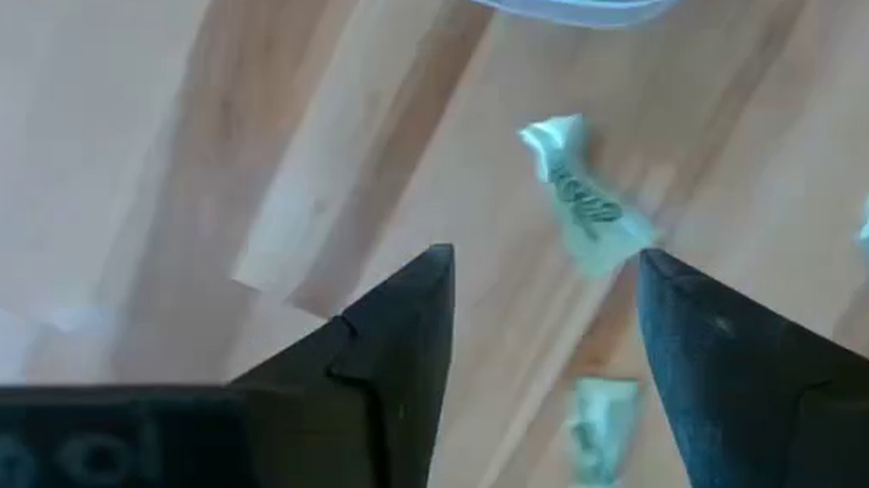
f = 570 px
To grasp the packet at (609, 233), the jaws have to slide right.
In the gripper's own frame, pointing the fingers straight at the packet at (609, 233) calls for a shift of 3.0 cm to the right and 3.7 cm down.
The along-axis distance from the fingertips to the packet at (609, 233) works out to 9.9 cm.
